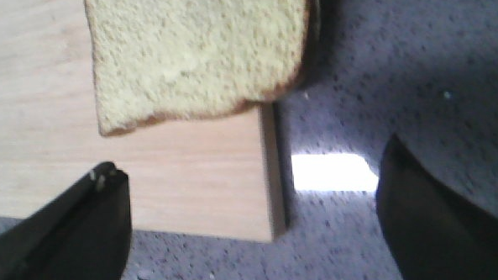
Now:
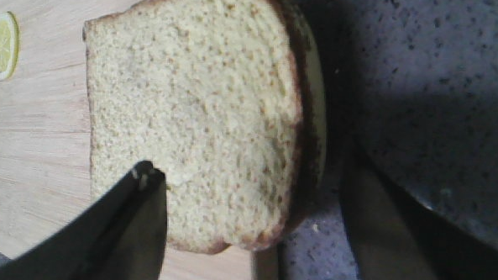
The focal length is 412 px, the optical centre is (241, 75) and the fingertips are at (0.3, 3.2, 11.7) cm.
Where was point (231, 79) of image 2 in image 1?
out of view
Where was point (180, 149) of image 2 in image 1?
[198, 37]
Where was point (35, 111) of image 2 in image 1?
[2, 53]
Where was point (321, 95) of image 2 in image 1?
out of view
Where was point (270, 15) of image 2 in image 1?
out of view
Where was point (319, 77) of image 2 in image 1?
out of view
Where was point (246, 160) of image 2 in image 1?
[262, 30]
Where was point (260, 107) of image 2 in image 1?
out of view
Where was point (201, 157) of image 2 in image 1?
[219, 38]
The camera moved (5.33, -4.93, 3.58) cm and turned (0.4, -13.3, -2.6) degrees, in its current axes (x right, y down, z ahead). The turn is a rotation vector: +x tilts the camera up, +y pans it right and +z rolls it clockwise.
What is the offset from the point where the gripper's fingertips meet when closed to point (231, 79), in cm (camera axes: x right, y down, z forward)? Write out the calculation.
In image 1: out of view, so can't triangulate
Depth: about 15.7 cm
Right of the camera = (x - centre x) * depth / focal length = (231 - 241) * 15.7 / 412 = -0.4 cm
Down from the camera = (y - centre y) * depth / focal length = (79 - 75) * 15.7 / 412 = 0.2 cm
Offset = (right, down, depth) - fingertips = (-0.4, 0.2, 15.7) - (0.3, 3.2, 11.7) = (-0.7, -3.0, 4.0) cm
Is that point where the fingertips would close? no
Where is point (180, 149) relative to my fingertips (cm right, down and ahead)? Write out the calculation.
In image 1: (198, 37)
Lens distortion: small
With the camera's turn undone = (198, 37) rotated by (-0.4, 13.3, 2.6) degrees = (296, 40)
Parallax in x = 296 - 180 = 116 px
Pixels from centre = 296 - 241 = 55 px
Depth = (focal length * move right - pixels from centre * move ahead) / parallax = (412 * 5.33 - 55 * 3.58) / 116 = (2195.96 - 196.9) / 116 = 1999.06 / 116 = 17.2 cm
Right of the camera = (x - centre x) * depth / focal length = (180 - 241) * 17.2 / 412 = -2.5 cm
Down from the camera = (y - centre y) * depth / focal length = (149 - 75) * 17.2 / 412 = 3.1 cm
Offset = (right, down, depth) - fingertips = (-2.5, 3.1, 17.2) - (0.3, 3.2, 11.7) = (-2.8, -0.1, 5.5) cm
Is that point where the fingertips would close? no
